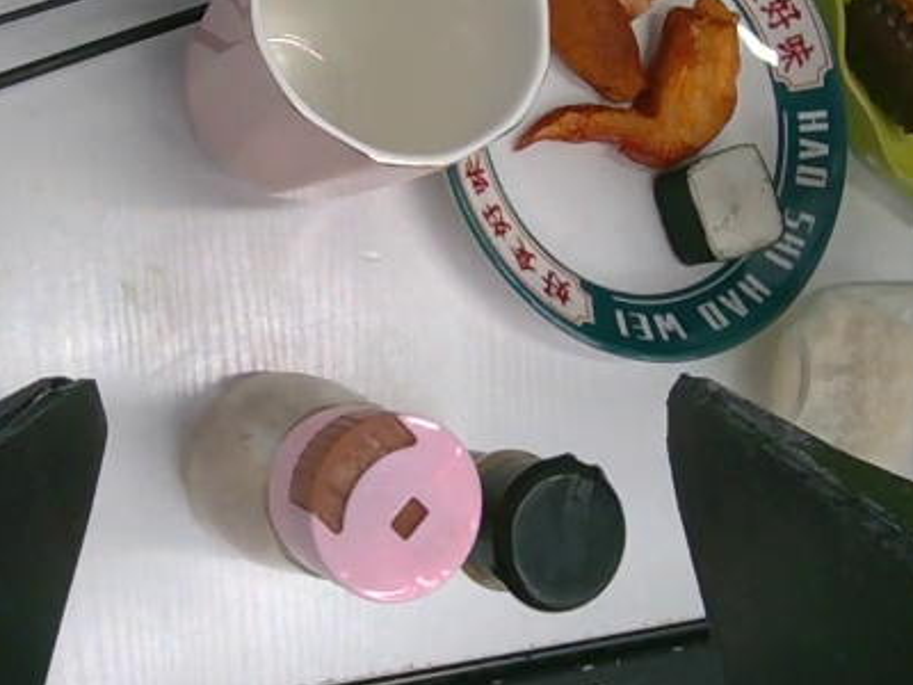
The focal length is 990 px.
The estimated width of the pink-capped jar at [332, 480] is 5 cm.
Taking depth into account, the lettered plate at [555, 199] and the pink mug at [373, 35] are 11 cm apart.
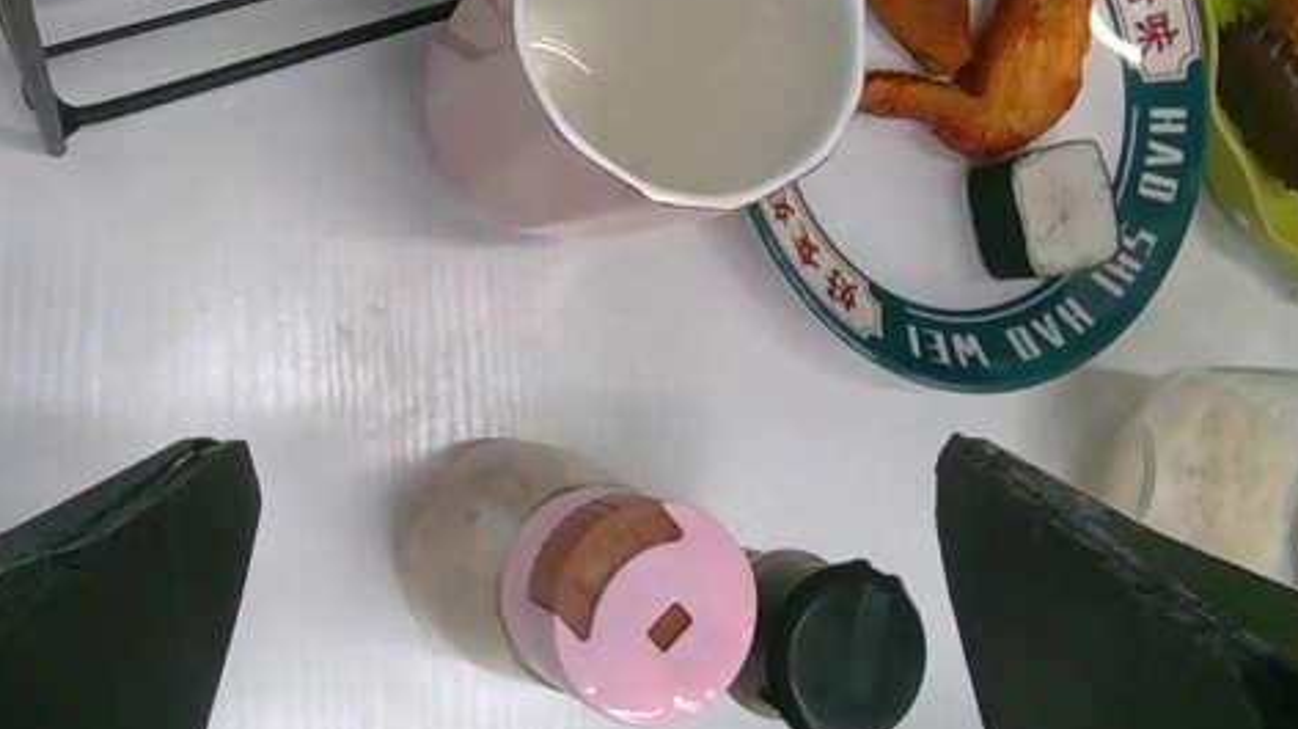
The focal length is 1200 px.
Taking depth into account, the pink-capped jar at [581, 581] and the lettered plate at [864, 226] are 19 cm apart.
